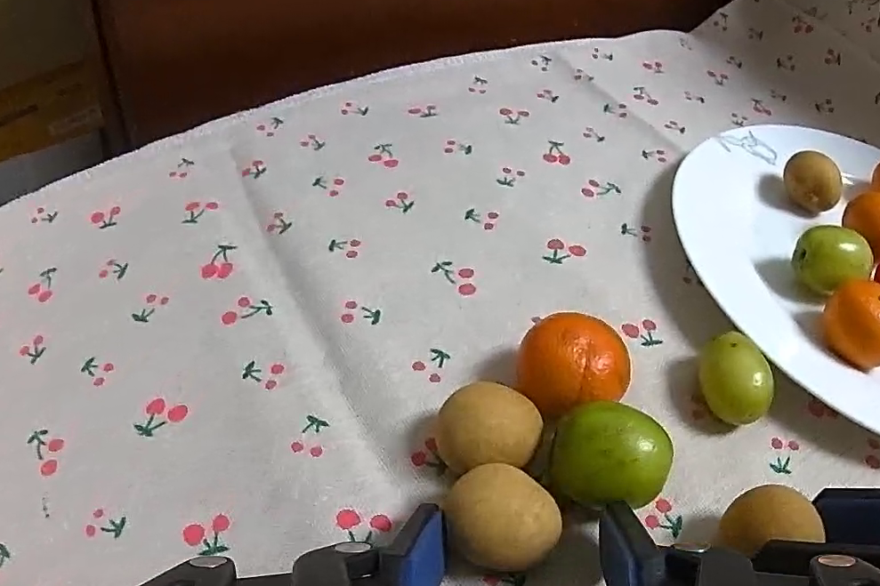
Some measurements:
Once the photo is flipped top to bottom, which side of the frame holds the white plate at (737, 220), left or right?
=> right
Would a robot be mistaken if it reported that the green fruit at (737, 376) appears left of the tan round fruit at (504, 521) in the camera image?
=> yes
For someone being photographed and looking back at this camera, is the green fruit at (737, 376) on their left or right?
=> left
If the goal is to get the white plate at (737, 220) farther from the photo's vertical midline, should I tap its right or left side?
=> left
